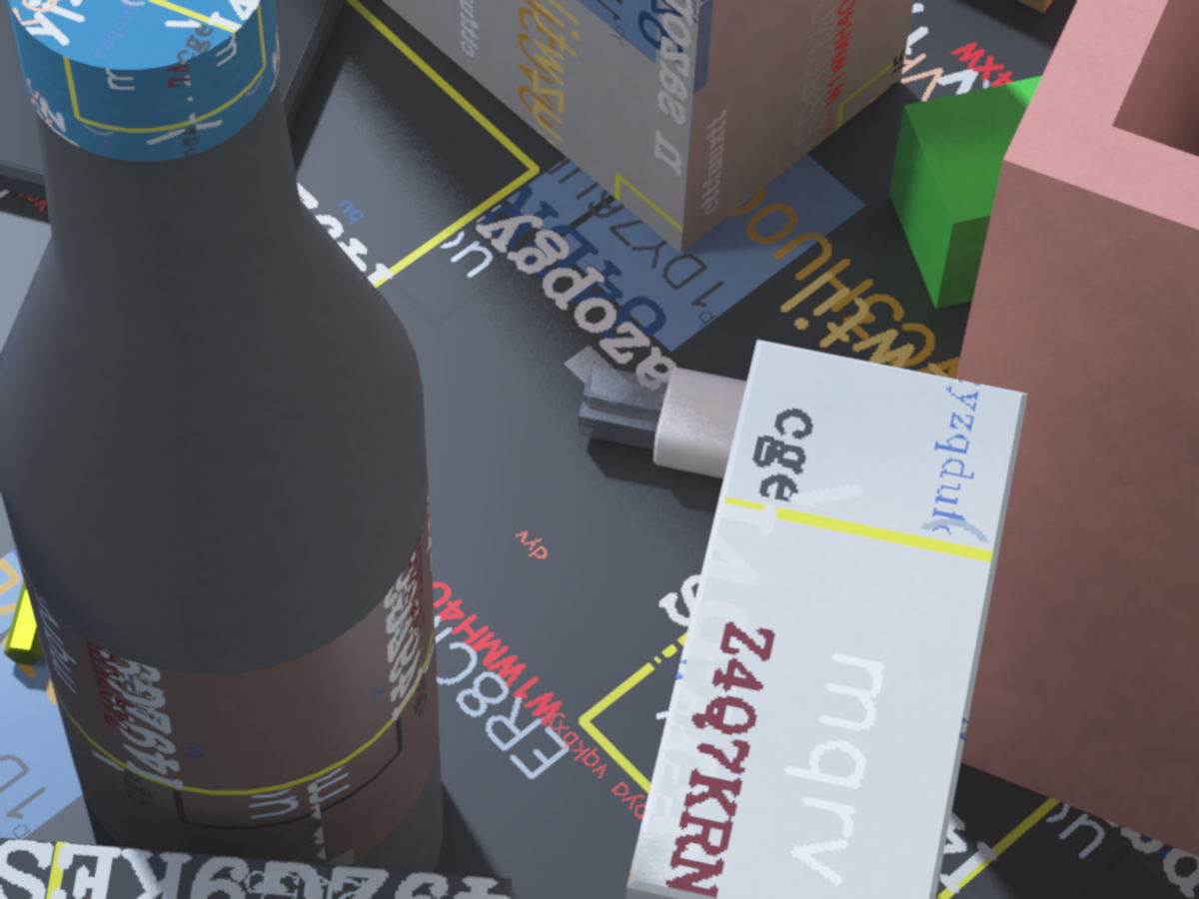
Between the surface at 654,477 and the surface at 110,413, which is at greater depth? Answer in a sentence.
Of the two, the surface at 654,477 and the surface at 110,413, the farther is the surface at 654,477.
distance from camera to the bottle at 215,459? Answer in a sentence.
The z-distance from the camera to the bottle at 215,459 is 41.0 cm.
Find which of the surface at 598,548 and the surface at 81,5 lies farther from the camera. Answer in a sentence.
In terms of distance to the camera, between the surface at 598,548 and the surface at 81,5 the larger belongs to the surface at 598,548.
camera to the surface at 561,353 distance pls
Answer in a sentence.
The image puts the surface at 561,353 at a depth of 61.0 cm.
